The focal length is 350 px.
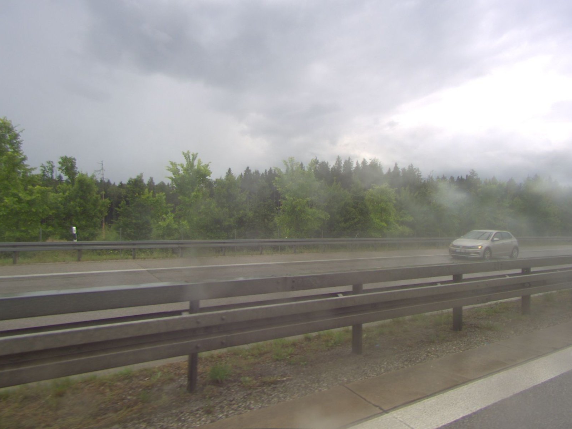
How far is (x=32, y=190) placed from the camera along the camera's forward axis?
15.3 m

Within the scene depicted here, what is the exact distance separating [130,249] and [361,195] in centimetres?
1632

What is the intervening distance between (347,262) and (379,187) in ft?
76.8

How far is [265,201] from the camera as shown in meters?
21.7

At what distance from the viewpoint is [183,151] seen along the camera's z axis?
61.0 feet

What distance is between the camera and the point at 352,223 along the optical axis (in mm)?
24861

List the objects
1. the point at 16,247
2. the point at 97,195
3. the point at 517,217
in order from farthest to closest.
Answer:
the point at 517,217 > the point at 97,195 > the point at 16,247

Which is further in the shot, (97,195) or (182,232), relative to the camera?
(182,232)

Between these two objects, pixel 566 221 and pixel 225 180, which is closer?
pixel 225 180

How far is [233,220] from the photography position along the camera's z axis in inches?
808

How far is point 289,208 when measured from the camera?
22.4 meters

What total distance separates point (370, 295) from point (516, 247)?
352 centimetres

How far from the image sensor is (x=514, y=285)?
5719 mm

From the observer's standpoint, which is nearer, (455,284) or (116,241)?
(455,284)

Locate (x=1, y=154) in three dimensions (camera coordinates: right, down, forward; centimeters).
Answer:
(-1142, -233, 1377)

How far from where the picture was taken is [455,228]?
31788 mm

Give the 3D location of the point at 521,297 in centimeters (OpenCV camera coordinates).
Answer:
(413, 140, 633)

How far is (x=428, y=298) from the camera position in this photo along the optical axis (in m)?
4.41

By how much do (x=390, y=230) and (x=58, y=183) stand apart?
21.0 metres

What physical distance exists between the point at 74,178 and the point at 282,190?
37.8 feet

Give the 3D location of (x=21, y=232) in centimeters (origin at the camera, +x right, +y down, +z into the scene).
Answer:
(-1115, 72, 1445)

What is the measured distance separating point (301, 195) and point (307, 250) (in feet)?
16.2

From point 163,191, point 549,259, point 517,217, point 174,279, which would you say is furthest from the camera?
point 517,217
